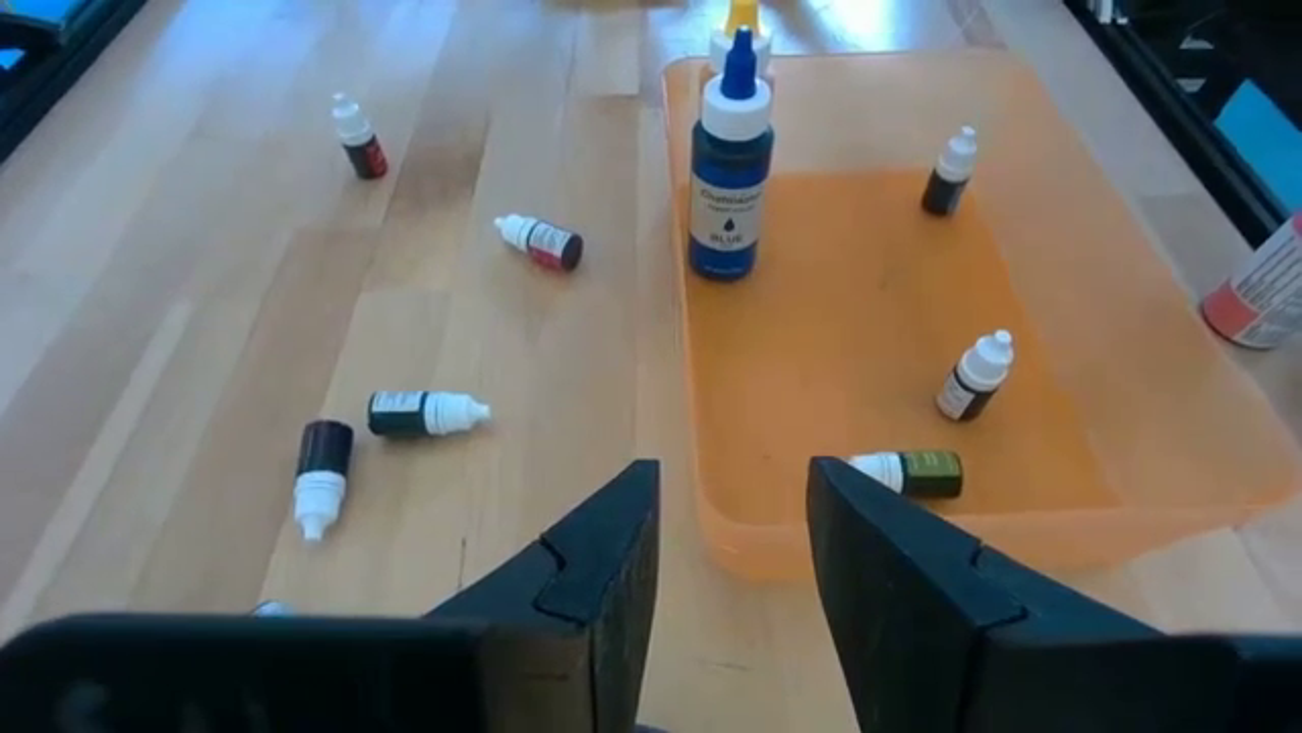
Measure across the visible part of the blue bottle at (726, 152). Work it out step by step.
Physical size ≈ 3.2 cm
Opposite edges: (692, 147), (769, 159)
Size in the image = √((769 - 692)² + (159 - 147)²) = 78 px
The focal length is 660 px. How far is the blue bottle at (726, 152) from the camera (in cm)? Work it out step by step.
Distance from the camera = focal length · physical size / size in the image = 660 · 3.2 / 78 = 27.1 cm
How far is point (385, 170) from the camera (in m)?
0.386
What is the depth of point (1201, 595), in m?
0.241
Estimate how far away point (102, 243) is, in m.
0.351
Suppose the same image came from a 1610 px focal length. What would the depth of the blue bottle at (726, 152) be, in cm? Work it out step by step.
Distance from the camera = focal length · physical size / size in the image = 1610 · 3.2 / 78 = 66.1 cm
